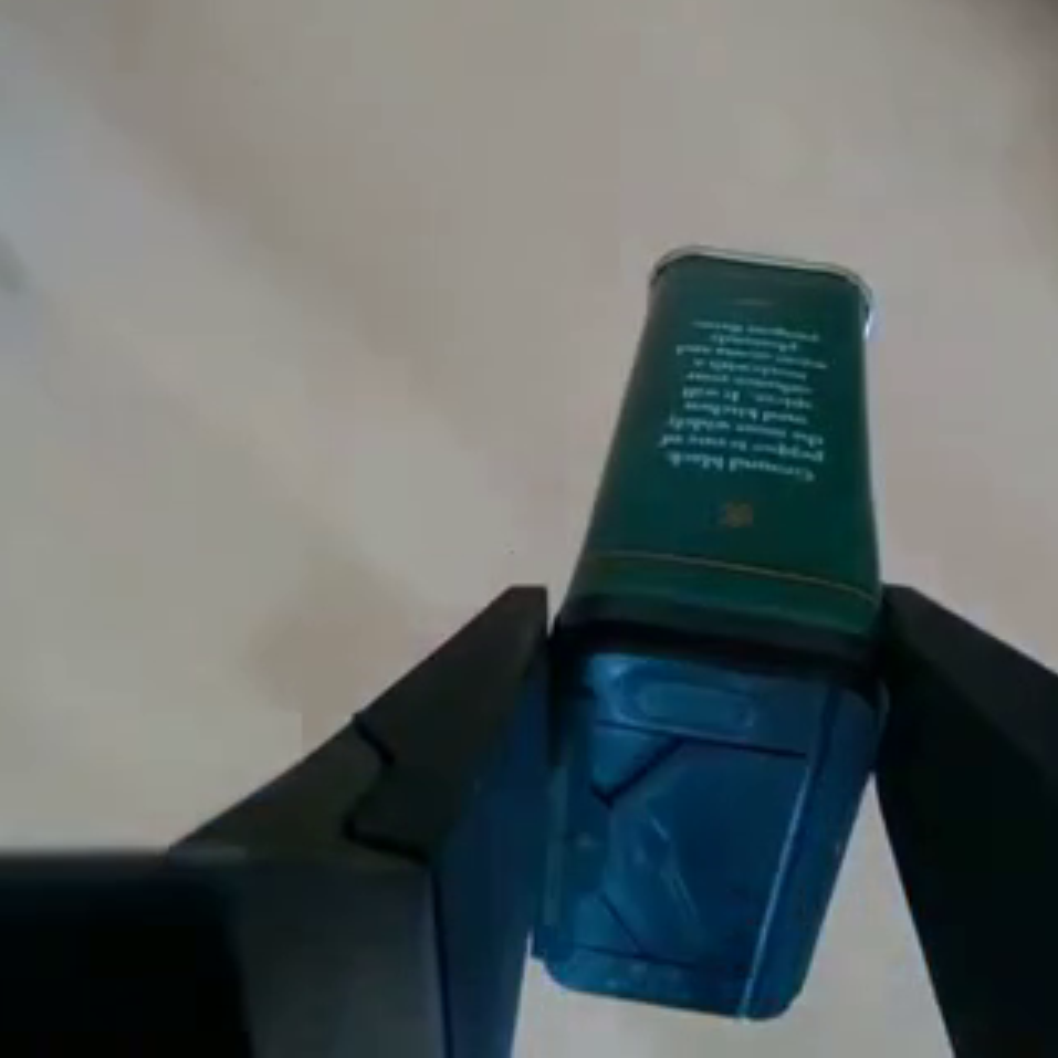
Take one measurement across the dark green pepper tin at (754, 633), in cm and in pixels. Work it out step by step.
Real size ≈ 2.7 cm
Edges: (559, 623), (870, 640)
Size in the image = √((870 − 559)² + (640 − 623)²) = 311 px
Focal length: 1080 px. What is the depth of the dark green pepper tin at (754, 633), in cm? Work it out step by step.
Distance from the camera = focal length × real size / size in the image = 1080 × 2.7 / 311 = 9.4 cm
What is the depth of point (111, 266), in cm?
30.5
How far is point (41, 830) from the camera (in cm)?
29.3
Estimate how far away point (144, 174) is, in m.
0.307
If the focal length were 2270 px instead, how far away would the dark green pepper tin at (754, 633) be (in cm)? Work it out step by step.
Distance from the camera = focal length × real size / size in the image = 2270 × 2.7 / 311 = 19.7 cm
